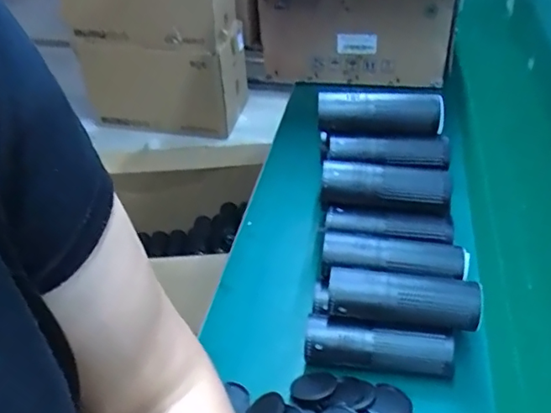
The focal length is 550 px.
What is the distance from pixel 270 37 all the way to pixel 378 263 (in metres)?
0.68

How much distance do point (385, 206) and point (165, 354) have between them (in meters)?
0.44

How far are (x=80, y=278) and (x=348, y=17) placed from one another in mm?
960

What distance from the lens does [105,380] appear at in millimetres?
299

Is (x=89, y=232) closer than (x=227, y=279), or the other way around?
(x=89, y=232)

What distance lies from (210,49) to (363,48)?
1.20 meters

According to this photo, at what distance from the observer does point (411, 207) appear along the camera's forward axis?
2.266 feet

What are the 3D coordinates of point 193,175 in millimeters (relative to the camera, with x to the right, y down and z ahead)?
(-246, -92, 1657)

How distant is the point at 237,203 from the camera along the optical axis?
63.13 inches

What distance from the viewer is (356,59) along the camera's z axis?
1.15 metres

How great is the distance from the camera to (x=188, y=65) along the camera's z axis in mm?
2289

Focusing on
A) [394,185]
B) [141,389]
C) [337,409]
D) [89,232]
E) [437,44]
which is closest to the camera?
[89,232]

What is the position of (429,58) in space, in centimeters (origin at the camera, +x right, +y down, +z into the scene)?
(31.3, -30.1, 109.8)

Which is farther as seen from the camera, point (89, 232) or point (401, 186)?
point (401, 186)

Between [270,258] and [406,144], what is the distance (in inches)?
9.91

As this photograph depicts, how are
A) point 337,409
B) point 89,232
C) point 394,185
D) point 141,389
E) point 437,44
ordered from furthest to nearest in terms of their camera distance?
point 437,44 > point 394,185 > point 337,409 > point 141,389 > point 89,232

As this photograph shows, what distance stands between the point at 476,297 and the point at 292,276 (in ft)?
0.88

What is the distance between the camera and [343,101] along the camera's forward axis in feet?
2.40

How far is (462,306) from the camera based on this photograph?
581 mm

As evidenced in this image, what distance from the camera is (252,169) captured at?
156.7cm

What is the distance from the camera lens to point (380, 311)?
1.974ft

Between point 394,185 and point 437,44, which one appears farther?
point 437,44

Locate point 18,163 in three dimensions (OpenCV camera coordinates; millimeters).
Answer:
(-96, -16, 208)
